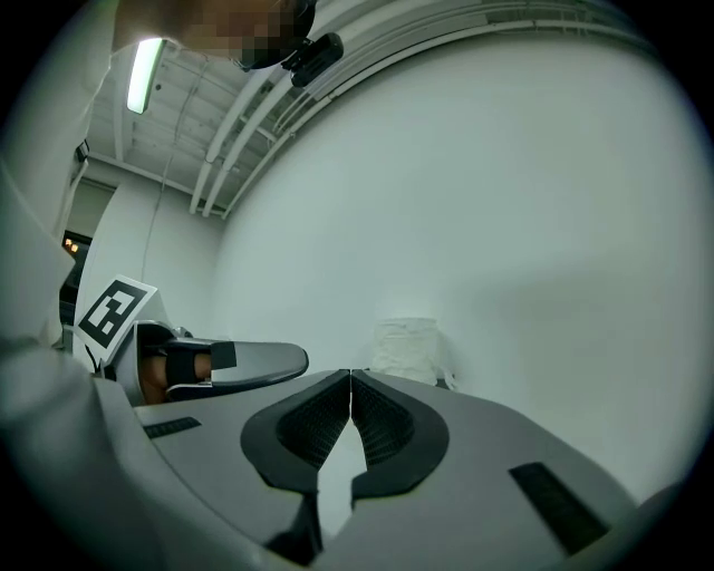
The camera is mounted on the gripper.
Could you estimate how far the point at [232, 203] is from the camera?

56.2 inches

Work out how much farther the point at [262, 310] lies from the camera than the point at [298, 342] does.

6.7 inches

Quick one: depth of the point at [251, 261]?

32.3 inches

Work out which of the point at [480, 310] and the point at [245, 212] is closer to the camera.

The point at [480, 310]

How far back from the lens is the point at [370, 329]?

13.4 inches

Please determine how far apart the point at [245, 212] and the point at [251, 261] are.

26.0 inches

